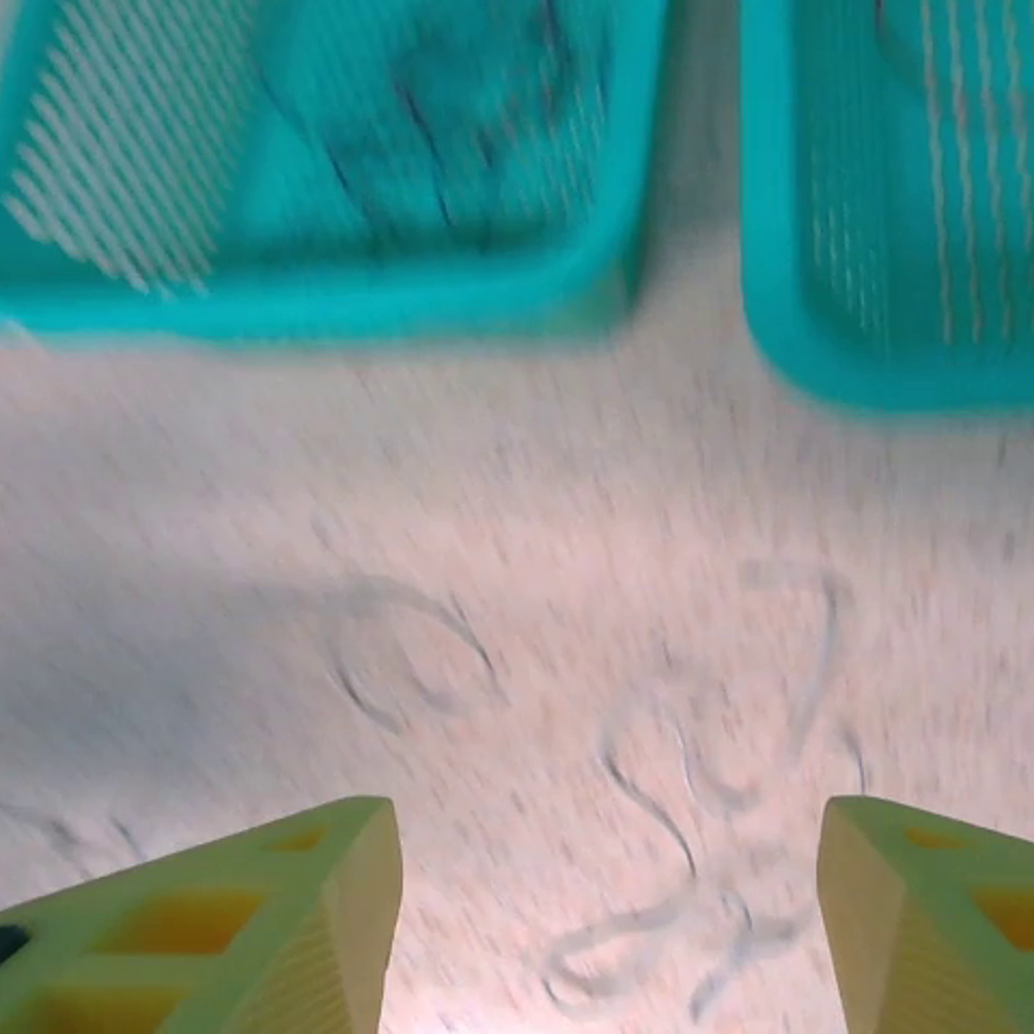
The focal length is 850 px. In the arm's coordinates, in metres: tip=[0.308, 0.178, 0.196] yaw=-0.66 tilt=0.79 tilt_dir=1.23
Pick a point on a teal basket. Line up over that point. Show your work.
Teal basket: at (216, 171)
Where the gripper would land: (788, 793)
Gap right in the picture ≈ -0.231 m
Gap up in the picture ≈ 0.267 m
Picture right, in the arm's axes = (cos(yaw), sin(yaw)) = (cos(-0.66), sin(-0.66)) = (0.790, -0.613)
Picture up, in the arm's axes = (-sin(yaw), cos(yaw)) = (0.613, 0.790)
Move = gap right × picture right + gap up × picture up = -0.231 × (0.790, -0.613) + 0.267 × (0.613, 0.790) = (-0.019, 0.353) m
Goal = tip + move = (0.308, 0.178) + (-0.019, 0.353) = (0.289, 0.531) m
Length of the move = √((-0.019)² + 0.353²) = 0.354 m
Lined up before moving (within 0.02 m)? 0.354 ≥ 0.02, so no
